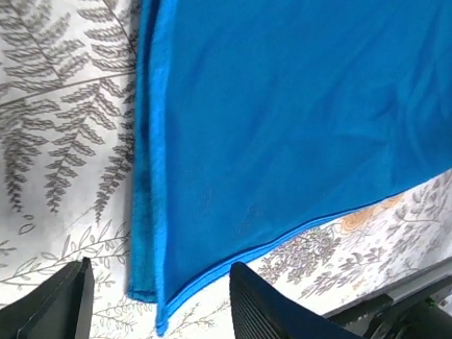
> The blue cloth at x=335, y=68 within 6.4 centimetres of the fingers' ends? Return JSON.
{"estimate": false}
